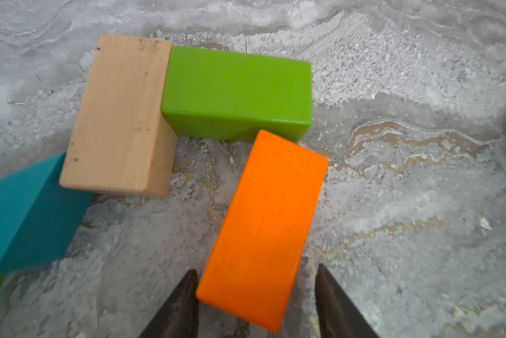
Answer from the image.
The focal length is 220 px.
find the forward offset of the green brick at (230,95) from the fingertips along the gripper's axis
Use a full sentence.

Along where the gripper points, the separation between its tips and the green brick at (230,95) is 2.6 cm.

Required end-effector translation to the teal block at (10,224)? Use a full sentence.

To bring the fingertips to the teal block at (10,224), the gripper must move 7.8 cm left, 3.6 cm up and 0.9 cm back.

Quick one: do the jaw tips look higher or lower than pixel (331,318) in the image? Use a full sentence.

In the image, the jaw tips appear higher than pixel (331,318).

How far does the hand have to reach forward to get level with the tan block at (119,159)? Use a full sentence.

Looking down the gripper's axis, the fingertips are behind the tan block at (119,159) by 0.7 cm.

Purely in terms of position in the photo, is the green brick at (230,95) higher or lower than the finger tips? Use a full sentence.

The green brick at (230,95) is higher in the photo.

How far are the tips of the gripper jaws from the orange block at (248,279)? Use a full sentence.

The orange block at (248,279) is located 2.3 cm from the end effector's fingertips.

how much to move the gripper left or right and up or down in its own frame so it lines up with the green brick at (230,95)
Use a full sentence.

In the gripper's own frame, pointing the fingers straight at the green brick at (230,95) calls for a shift of 1.1 cm left and 6.6 cm up.

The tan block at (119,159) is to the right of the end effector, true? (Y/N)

N

